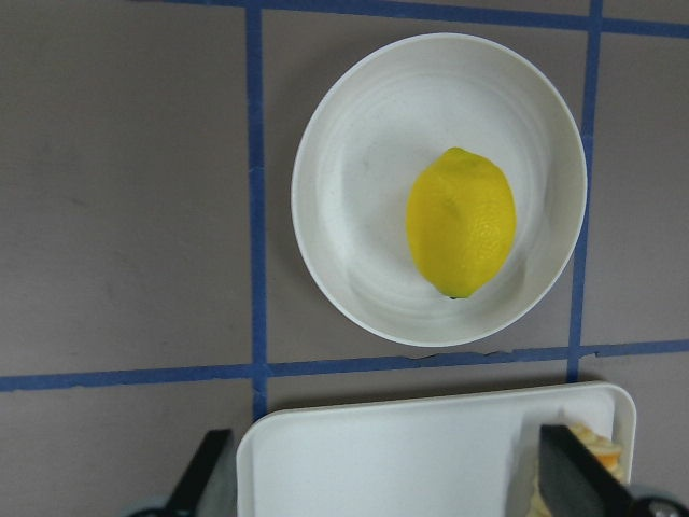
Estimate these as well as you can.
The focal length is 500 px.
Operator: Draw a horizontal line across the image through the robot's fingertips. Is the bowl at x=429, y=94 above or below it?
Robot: The bowl at x=429, y=94 appears above the robot's fingertips in the image.
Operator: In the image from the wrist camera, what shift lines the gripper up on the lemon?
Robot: You'd go 5.2cm right and 7.4cm up.
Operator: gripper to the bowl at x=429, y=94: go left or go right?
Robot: I'm going with right.
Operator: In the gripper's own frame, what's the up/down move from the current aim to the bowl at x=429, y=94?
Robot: The bowl at x=429, y=94 is 14.6cm up.
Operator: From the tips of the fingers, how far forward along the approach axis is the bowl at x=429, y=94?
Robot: 18.7cm forward.
